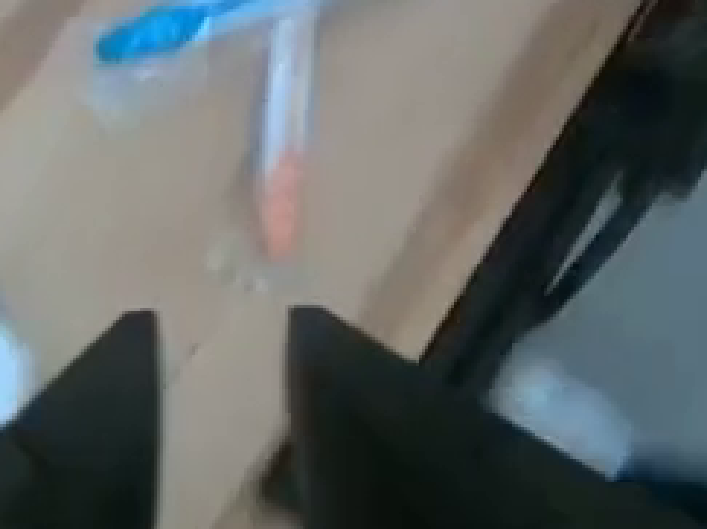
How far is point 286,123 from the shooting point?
9.78 inches

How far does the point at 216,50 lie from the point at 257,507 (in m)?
0.117

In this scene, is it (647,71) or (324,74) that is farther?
(647,71)

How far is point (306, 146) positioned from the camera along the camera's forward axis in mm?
257

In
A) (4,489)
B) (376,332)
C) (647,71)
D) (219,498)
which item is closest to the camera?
(4,489)

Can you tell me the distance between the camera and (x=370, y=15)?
26.7 cm

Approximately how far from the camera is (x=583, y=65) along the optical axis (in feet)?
0.977

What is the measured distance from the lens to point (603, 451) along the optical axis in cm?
29.9

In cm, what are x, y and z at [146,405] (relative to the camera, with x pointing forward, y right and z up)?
(7.8, -1.7, -1.2)

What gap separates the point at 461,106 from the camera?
0.279 meters

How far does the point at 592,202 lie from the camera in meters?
0.295

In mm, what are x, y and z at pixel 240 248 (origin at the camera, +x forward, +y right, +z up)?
(247, -30, 4)

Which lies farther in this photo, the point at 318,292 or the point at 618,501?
the point at 318,292

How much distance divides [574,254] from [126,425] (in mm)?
233

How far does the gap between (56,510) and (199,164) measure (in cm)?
18.9

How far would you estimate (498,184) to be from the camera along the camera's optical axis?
0.283 meters

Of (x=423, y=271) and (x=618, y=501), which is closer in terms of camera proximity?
(x=618, y=501)

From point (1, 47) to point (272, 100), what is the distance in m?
0.072

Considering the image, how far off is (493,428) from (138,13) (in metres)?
0.188

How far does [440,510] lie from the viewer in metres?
0.069

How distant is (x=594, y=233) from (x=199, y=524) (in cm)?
14.1

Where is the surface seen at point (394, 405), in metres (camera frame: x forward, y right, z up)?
(0.082, 0.003, -0.012)

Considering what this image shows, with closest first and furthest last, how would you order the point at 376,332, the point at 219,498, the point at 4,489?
1. the point at 4,489
2. the point at 219,498
3. the point at 376,332
